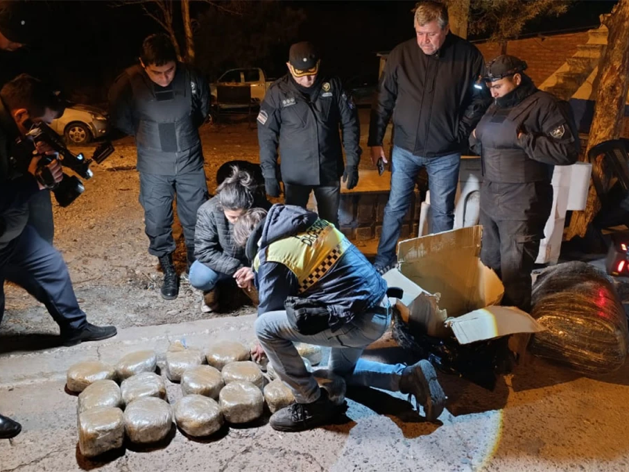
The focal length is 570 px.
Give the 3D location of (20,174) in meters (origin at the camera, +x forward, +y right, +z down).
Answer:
(2.86, -1.47, -0.31)

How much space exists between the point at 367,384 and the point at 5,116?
2.36 meters

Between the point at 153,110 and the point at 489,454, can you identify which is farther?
the point at 153,110

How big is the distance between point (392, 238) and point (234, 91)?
416 inches

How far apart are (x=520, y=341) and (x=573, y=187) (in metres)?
2.01

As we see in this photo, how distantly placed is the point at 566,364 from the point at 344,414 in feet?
4.70

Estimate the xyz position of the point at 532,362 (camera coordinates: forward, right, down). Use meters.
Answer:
(3.63, 1.38, 0.80)

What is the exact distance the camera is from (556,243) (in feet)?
16.5

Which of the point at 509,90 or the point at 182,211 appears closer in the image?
the point at 509,90

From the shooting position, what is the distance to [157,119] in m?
4.17

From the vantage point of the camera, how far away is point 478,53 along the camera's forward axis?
168 inches

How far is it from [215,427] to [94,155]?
1.80 m

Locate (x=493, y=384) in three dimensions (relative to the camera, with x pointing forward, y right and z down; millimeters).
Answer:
(3427, 1069, 889)

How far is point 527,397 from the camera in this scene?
3339 mm

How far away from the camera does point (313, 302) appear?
2723mm

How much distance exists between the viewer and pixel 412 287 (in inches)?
140

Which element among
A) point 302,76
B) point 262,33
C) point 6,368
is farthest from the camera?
point 262,33

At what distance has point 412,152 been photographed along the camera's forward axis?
440 centimetres

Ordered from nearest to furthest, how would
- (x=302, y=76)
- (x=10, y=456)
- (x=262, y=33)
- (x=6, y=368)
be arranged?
(x=10, y=456) < (x=6, y=368) < (x=302, y=76) < (x=262, y=33)

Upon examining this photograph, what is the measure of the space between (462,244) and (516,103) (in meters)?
0.99

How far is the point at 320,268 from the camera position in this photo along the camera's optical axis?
2732 mm

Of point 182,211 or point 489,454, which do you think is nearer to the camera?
point 489,454

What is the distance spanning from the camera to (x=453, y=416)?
318 centimetres
